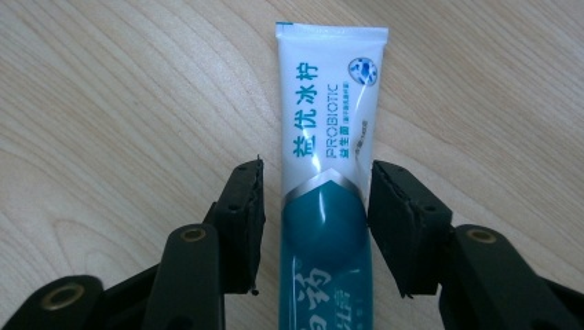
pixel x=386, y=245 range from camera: 0.085m
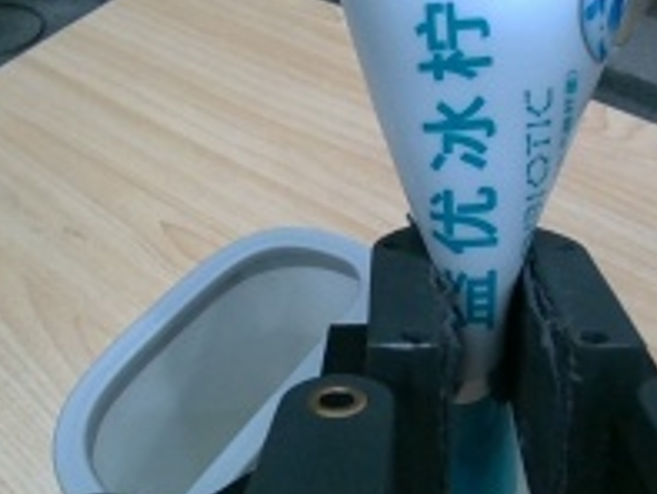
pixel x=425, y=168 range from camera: 0.084m
